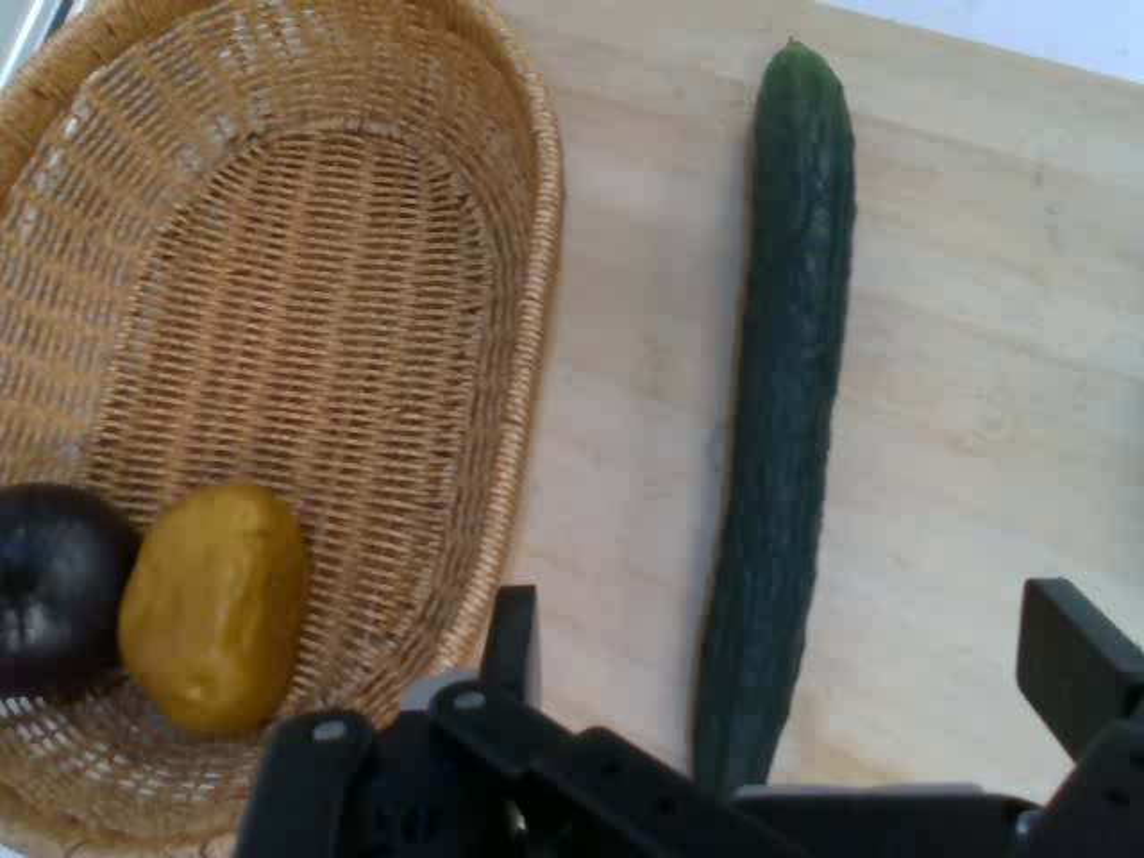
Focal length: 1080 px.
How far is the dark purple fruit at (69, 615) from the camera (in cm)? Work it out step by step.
True size: about 7.9 cm
Opposite edges: (69, 487), (69, 696)
Apparent size = 696 - 487 = 209 px
Distance from the camera = focal length * true size / apparent size = 1080 * 7.9 / 209 = 40.8 cm
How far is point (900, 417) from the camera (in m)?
0.40
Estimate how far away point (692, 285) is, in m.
0.43
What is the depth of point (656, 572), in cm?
40.3
